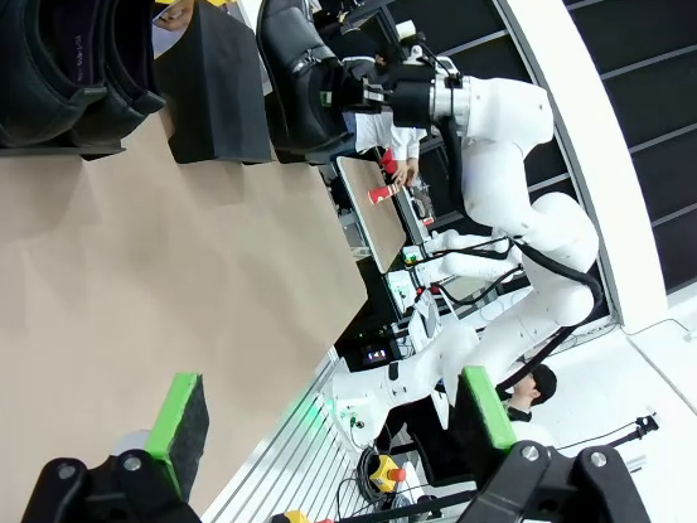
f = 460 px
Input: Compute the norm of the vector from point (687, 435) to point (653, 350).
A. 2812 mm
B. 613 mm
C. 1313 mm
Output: C.
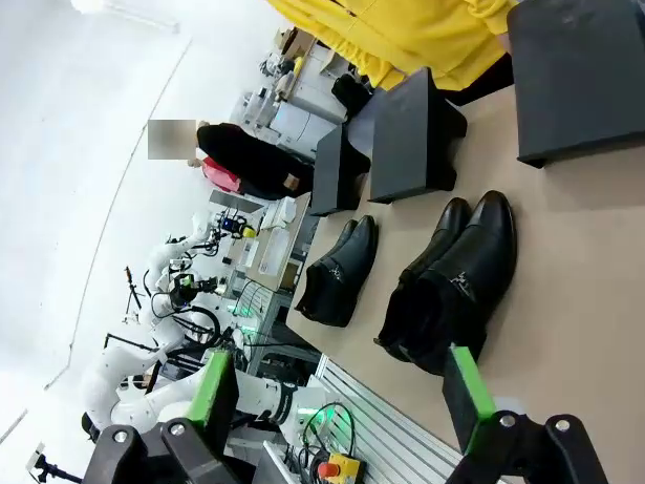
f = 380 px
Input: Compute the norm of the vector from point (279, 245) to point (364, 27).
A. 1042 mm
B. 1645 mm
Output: B.
